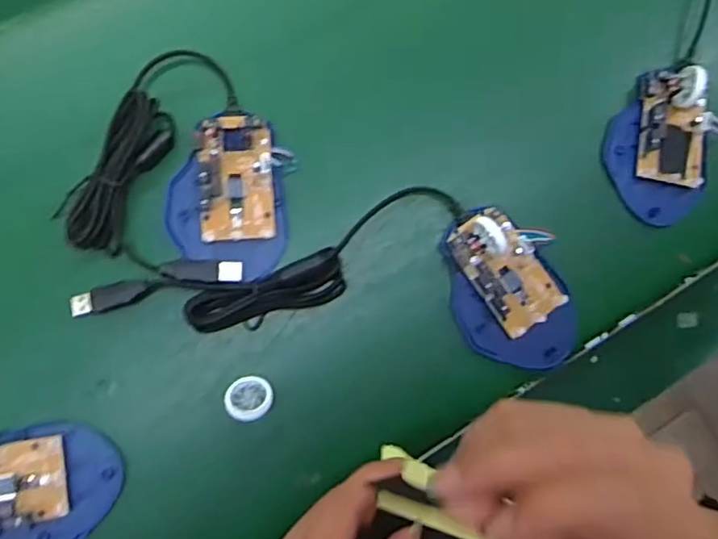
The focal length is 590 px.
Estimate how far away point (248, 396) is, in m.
0.34
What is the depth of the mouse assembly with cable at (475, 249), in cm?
36.1
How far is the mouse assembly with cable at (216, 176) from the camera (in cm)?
36.4
